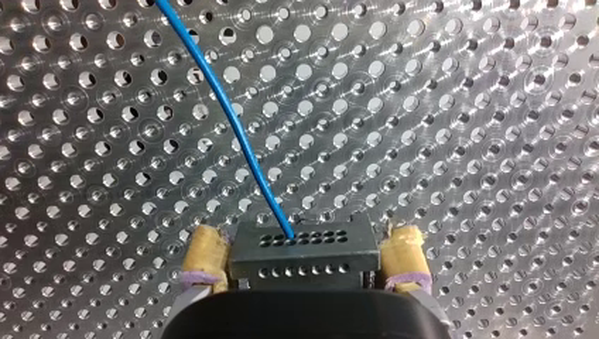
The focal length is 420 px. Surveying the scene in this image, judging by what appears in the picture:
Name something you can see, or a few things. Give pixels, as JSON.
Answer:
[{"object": "black connector", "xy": [300, 245]}]

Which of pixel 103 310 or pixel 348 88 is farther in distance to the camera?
pixel 103 310

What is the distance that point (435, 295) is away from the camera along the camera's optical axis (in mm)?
314

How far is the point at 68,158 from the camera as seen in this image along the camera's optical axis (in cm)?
26.1

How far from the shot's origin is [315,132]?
0.860 ft

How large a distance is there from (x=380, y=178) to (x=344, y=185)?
2.4cm

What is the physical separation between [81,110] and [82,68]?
0.081 feet

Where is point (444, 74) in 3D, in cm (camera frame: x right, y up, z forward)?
(8.4, 6.3, 25.1)

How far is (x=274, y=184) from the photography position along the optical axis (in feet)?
0.900

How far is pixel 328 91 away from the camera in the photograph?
0.827ft

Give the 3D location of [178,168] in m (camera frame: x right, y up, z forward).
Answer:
(-0.076, 0.008, 0.265)

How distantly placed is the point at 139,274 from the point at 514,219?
0.851 ft

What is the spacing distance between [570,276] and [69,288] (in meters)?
0.354

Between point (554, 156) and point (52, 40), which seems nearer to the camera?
point (52, 40)

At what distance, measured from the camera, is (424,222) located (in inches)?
11.40

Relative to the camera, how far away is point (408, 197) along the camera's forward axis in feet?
0.927

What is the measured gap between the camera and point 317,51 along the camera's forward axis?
243 millimetres
